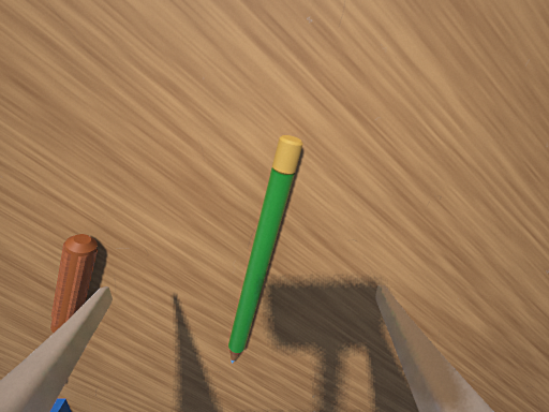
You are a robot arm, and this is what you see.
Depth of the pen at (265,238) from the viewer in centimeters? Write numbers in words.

fifteen centimetres

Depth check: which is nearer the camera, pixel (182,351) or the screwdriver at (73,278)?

the screwdriver at (73,278)

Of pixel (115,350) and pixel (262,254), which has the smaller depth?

pixel (262,254)

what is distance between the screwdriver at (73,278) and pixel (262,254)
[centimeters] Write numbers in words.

nine centimetres

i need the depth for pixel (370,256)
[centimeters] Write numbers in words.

sixteen centimetres

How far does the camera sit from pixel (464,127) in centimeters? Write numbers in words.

thirteen centimetres

